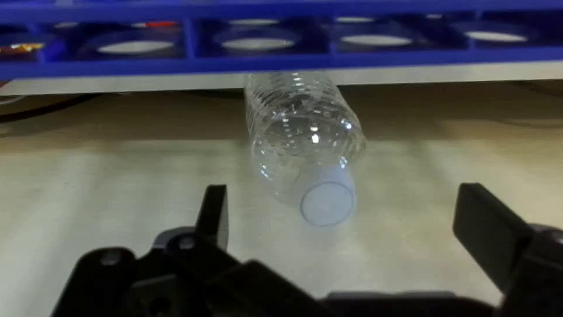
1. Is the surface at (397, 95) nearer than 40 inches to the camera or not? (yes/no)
yes
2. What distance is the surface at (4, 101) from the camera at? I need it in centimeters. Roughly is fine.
36 centimeters
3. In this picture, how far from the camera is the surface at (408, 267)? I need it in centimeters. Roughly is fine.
27 centimeters
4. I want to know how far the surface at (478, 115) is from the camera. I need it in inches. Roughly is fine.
18 inches
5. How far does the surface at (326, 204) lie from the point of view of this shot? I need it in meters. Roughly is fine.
0.19 meters
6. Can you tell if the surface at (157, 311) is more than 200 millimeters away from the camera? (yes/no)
no
